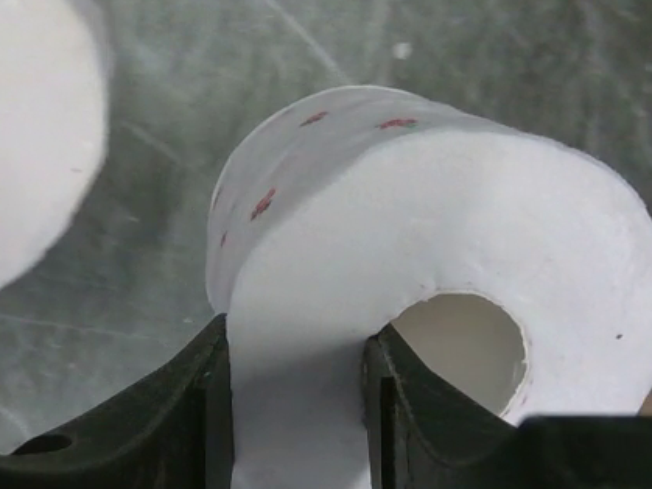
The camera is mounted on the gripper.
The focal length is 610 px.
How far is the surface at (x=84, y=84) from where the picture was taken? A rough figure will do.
around 150 mm
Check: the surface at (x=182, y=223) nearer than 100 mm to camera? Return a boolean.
false
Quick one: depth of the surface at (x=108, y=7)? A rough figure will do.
around 236 mm
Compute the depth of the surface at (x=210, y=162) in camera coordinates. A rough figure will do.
around 269 mm
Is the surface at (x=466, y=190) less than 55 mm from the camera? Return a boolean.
false
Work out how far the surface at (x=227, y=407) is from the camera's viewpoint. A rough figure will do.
around 122 mm
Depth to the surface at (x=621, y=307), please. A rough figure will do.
around 135 mm
